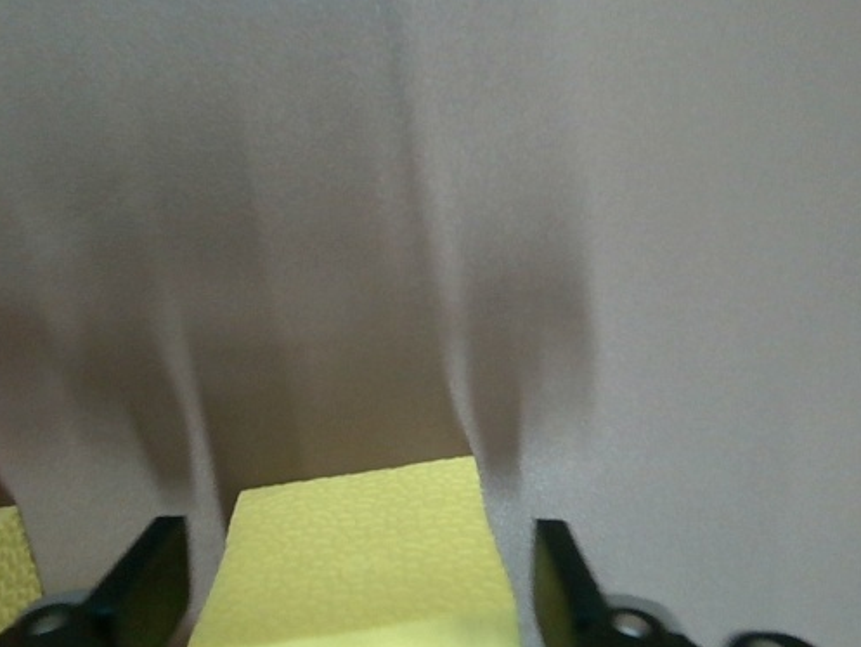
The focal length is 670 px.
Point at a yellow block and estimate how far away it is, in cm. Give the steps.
Pixel: (359, 602)
Opposite edges: (198, 622), (508, 584)
Span in the image = √((508 - 198)² + (622 - 584)²) = 312 px
Real span ≈ 5.5 cm
Distance from the camera = focal length · real span / span in the image = 670 · 5.5 / 312 = 11.8 cm
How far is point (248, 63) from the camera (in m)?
0.14
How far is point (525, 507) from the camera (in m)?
0.17
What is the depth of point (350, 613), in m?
0.12
